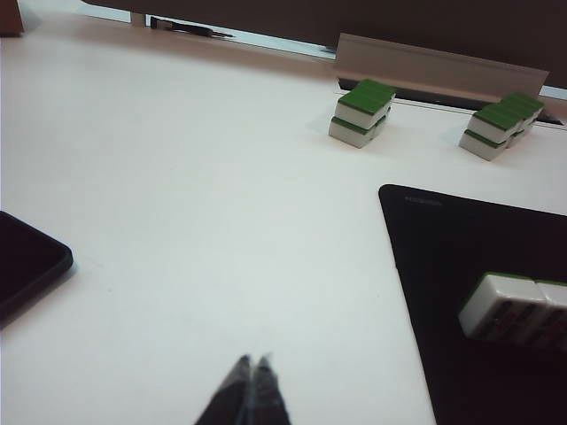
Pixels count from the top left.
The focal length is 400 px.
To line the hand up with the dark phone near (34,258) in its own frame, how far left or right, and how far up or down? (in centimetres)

It's 14.2 cm left and 5.8 cm down.

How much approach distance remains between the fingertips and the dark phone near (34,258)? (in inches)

Looks like 5.0 in.

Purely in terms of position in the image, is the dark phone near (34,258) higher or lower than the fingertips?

In the image, the dark phone near (34,258) appears higher than the fingertips.

